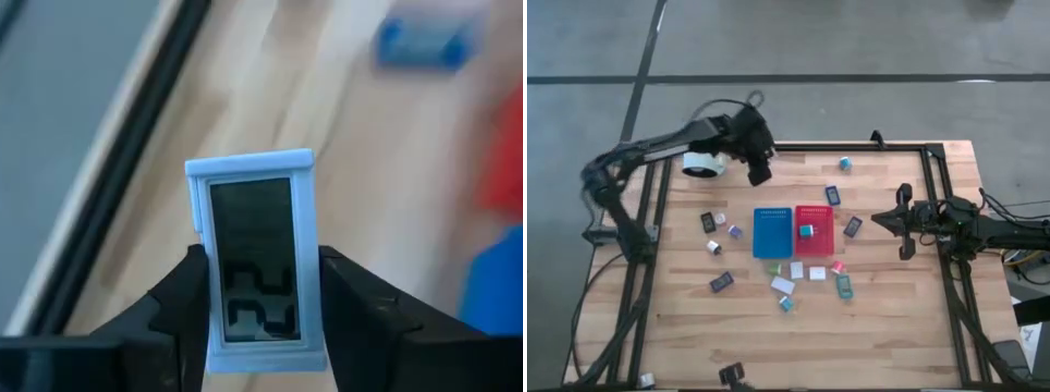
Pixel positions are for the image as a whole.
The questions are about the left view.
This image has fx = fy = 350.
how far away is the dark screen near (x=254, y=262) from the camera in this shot Approx. 95 mm.
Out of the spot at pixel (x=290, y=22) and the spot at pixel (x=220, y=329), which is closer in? The spot at pixel (x=220, y=329).
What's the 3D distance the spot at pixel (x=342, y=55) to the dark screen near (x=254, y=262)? Approx. 246 mm.
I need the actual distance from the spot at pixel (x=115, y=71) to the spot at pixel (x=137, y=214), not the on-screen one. Approx. 1041 mm.
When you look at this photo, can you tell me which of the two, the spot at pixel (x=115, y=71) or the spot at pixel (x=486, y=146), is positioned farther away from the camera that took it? The spot at pixel (x=115, y=71).
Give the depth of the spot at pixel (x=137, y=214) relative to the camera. Approx. 265 mm.
